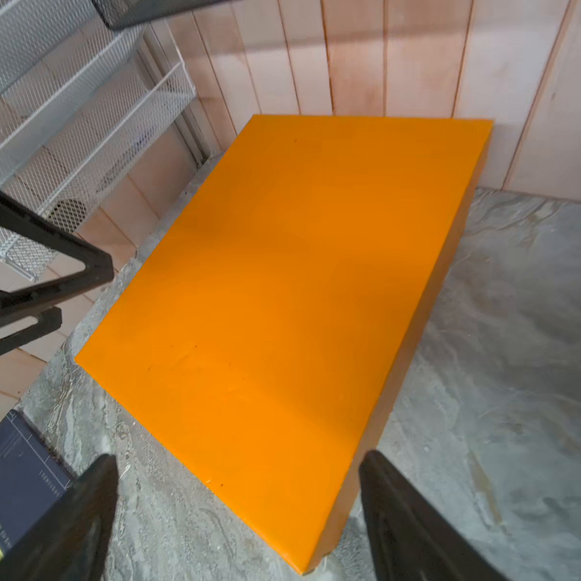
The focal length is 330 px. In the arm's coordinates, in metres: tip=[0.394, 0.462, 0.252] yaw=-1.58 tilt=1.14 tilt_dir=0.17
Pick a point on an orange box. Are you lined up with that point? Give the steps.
Orange box: pixel (252, 345)
Going straight down, the gripper lands at: (320, 508)
Gap right in the picture ≈ -0.038 m
Gap up in the picture ≈ 0.098 m
Picture right, in the arm's axes = (cos(yaw), sin(yaw)) = (cos(-1.58), sin(-1.58)) = (-0.009, -1.000)
Picture up, in the arm's axes = (-sin(yaw), cos(yaw)) = (1.000, -0.009)
Move = gap right * picture right + gap up * picture up = -0.038 * (-0.009, -1.000) + 0.098 * (1.000, -0.009) = (0.098, 0.037) m
Goal = tip + move = (0.394, 0.462) + (0.098, 0.037) = (0.492, 0.499) m
Length of the move = sqrt(0.098^2 + 0.037^2) = 0.105 m
Lined up (within 0.02 m)? 0.105 >= 0.02, so no
